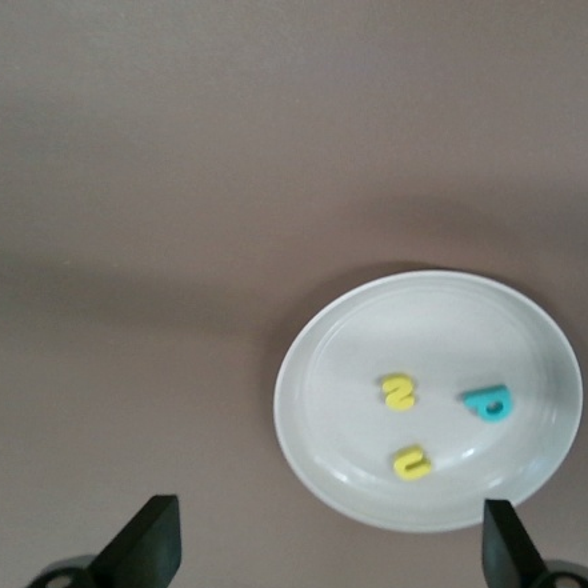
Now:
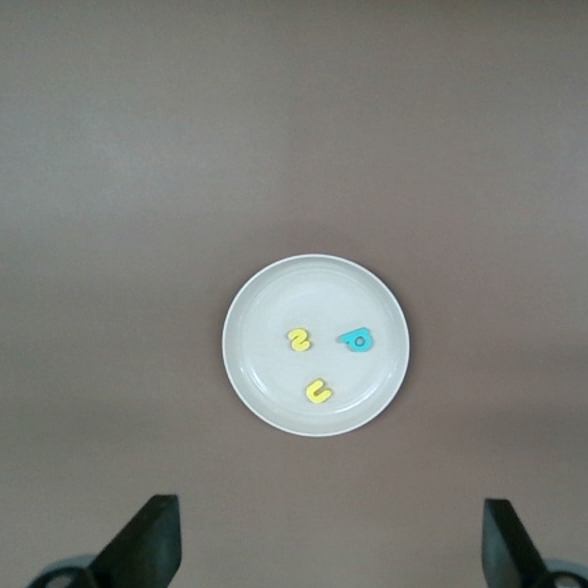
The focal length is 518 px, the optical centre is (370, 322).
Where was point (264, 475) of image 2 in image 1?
[308, 550]
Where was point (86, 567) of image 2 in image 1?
on the gripper
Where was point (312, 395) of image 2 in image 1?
[402, 469]
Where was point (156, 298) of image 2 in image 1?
[167, 290]
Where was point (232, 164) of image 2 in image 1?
[330, 70]
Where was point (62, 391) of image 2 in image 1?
[8, 405]
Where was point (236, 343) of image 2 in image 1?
[296, 386]
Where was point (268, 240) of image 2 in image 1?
[374, 223]
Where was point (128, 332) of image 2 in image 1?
[117, 336]
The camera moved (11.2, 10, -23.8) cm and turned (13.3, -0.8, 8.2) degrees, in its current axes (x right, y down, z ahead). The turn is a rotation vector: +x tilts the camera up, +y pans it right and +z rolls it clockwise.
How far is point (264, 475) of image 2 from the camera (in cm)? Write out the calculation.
In image 1: (308, 550)
Lens distortion: small
With the camera's turn undone = (308, 550) rotated by (-13.3, 0.8, -8.2) degrees = (354, 720)
Disparity in y = 720 - 475 = 245 px
Pixels from centre = 720 - 322 = 398 px
Depth = (focal length * move down - pixels from centre * move ahead) / disparity = (518 * 10 - 398 * (-23.8)) / 245 = (5180 - (-9472.4)) / 245 = 14652.4 / 245 = 59.8 cm
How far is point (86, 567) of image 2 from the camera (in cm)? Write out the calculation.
In image 1: it moves with the camera, so can't triangulate
Estimated depth ~ 11.3 cm
